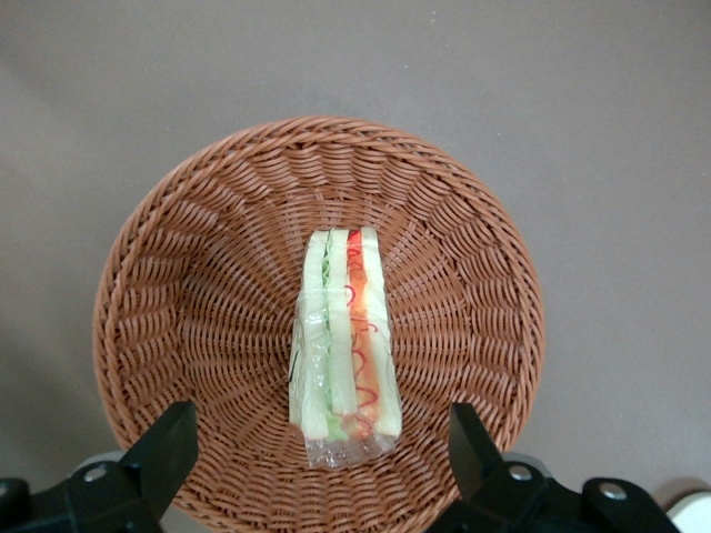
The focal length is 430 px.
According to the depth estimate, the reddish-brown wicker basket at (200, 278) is 31 cm from the camera.
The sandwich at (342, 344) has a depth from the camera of 24 cm.
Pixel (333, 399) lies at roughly 22 cm from the camera.
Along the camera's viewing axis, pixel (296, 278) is 32 cm out.
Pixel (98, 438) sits 34 cm from the camera.
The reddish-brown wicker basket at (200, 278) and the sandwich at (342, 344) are 14 cm apart.
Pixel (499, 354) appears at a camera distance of 31 cm.
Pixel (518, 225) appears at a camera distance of 33 cm.
